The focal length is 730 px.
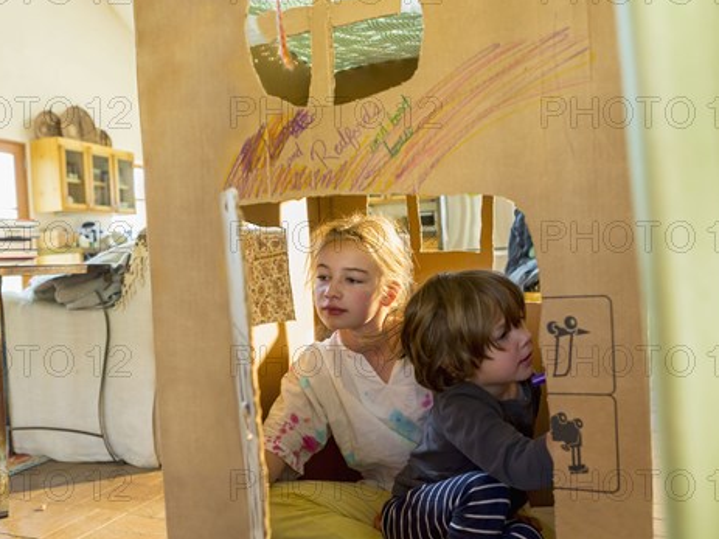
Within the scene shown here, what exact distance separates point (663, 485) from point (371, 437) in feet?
2.31

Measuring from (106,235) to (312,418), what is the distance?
4.56m

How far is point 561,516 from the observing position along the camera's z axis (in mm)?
664

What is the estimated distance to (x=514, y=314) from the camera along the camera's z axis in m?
1.09

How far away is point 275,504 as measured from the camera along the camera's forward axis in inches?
45.0

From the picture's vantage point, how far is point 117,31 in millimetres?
6332

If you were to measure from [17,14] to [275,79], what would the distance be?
5.24 m

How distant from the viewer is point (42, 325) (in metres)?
2.16

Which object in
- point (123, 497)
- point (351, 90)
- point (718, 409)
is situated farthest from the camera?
point (123, 497)

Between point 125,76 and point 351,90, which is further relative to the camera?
point 125,76

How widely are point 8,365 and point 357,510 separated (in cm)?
144

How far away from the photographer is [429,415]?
1.17m

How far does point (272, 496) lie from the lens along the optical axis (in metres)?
1.16

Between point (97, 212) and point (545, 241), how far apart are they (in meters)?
5.77

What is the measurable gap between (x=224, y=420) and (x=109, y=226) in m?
5.58

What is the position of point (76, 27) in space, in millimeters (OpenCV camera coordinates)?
(-2238, -1919, 5916)

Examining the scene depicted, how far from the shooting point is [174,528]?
84 cm

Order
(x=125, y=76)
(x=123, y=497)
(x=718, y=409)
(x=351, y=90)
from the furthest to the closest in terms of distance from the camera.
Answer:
(x=125, y=76) > (x=123, y=497) > (x=351, y=90) > (x=718, y=409)

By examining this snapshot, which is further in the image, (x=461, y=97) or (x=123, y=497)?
(x=123, y=497)

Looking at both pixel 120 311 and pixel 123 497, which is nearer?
pixel 123 497

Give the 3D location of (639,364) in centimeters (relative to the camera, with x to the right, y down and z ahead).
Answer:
(24, 8, 62)

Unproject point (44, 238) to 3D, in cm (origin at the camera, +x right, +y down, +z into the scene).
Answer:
(-233, -23, 549)

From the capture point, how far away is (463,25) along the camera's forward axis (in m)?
0.67
